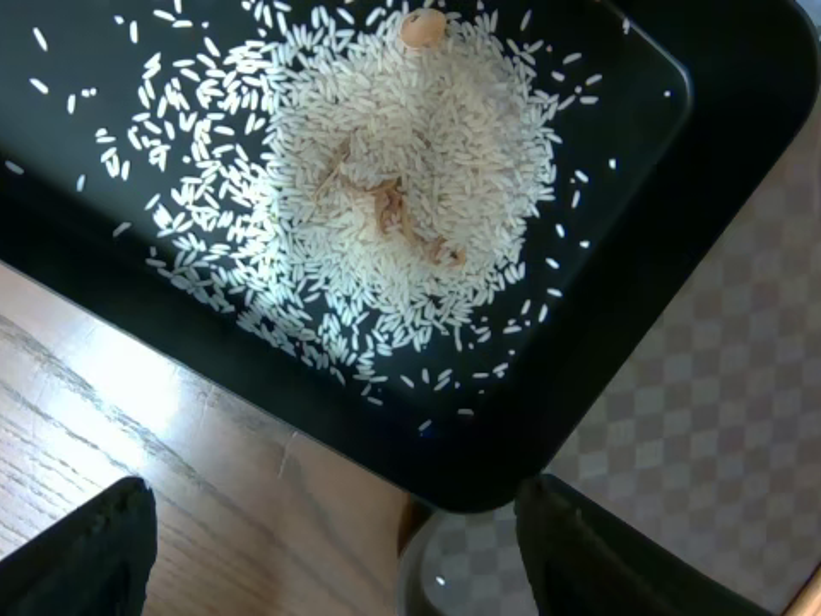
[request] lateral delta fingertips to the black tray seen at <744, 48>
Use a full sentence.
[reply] Taken left-right from the claw, the black tray seen at <744, 48> is located 13.4 cm right.
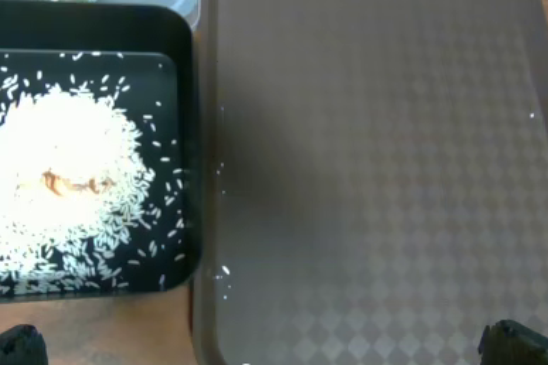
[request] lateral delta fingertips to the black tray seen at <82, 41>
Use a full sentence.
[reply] Taken left-right from the claw, the black tray seen at <82, 41> is located 12.4 cm left.
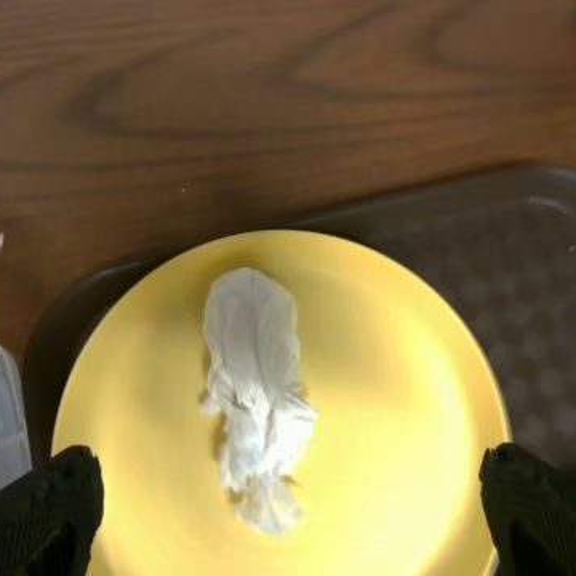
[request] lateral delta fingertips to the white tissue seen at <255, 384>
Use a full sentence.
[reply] Taken left-right from the claw, the white tissue seen at <255, 384> is located 1.3 cm left.
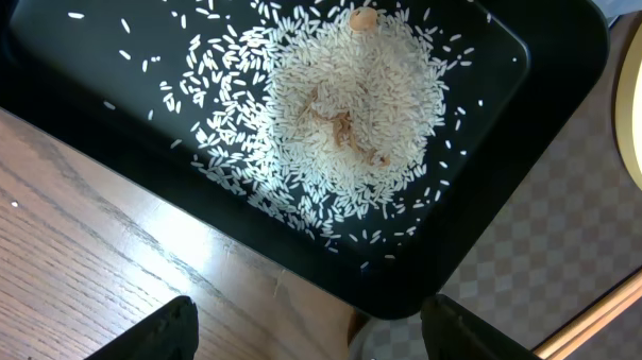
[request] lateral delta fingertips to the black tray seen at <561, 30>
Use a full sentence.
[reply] Taken left-right from the claw, the black tray seen at <561, 30> is located 13.3 cm right.
